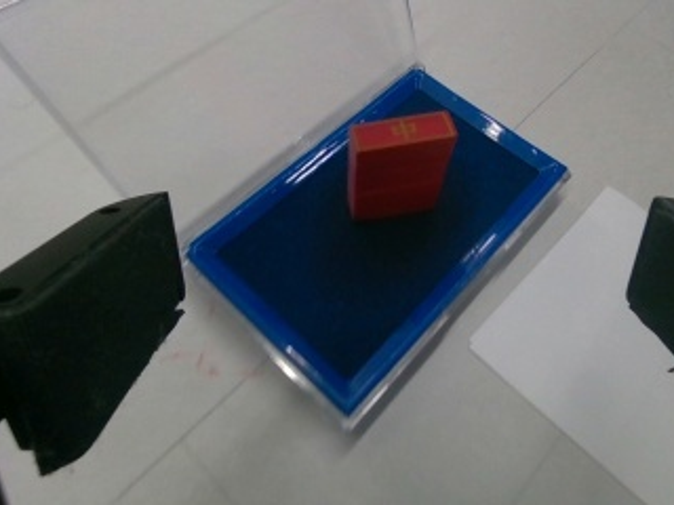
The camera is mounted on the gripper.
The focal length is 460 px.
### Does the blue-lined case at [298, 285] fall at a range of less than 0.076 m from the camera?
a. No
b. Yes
a

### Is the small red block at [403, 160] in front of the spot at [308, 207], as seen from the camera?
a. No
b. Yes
b

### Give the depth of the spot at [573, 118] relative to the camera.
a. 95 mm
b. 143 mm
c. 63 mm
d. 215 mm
d

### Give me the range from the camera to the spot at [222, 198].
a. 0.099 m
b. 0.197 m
b

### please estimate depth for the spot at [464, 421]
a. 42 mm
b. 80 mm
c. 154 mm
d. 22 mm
c

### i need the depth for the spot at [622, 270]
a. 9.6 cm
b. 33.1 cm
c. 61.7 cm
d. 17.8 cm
d

